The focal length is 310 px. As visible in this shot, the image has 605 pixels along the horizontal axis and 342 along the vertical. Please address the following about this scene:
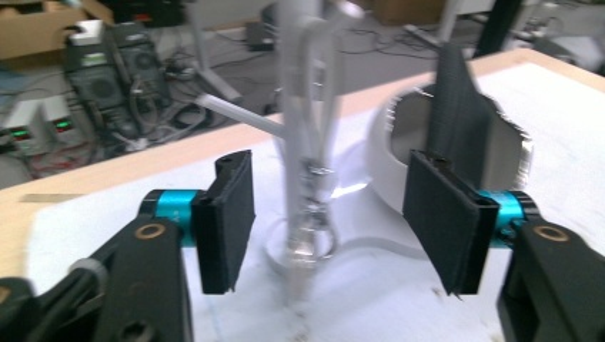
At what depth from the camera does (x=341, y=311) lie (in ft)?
0.79

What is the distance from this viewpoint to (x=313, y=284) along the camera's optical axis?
25.4 cm

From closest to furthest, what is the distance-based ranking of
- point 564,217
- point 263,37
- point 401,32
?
point 564,217 < point 263,37 < point 401,32

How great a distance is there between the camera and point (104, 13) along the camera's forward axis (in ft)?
6.64

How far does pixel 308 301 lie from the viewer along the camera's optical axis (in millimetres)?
246

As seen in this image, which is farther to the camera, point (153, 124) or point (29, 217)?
point (153, 124)

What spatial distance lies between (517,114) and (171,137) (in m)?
1.30

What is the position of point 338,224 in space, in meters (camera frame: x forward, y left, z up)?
(0.285, -0.033, -0.049)

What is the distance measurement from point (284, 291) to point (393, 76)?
1.80 meters

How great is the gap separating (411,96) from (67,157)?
1.51 meters

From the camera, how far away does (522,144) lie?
262mm

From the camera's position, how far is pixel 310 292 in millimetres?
251

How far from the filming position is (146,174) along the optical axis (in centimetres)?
36.0

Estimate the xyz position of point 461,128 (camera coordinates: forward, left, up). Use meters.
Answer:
(0.214, -0.110, 0.029)

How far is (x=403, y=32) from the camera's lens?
7.671 ft

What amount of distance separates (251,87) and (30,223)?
4.886 feet

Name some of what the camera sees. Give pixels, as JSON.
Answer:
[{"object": "metal ring", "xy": [310, 214]}]

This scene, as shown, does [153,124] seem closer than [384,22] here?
Yes
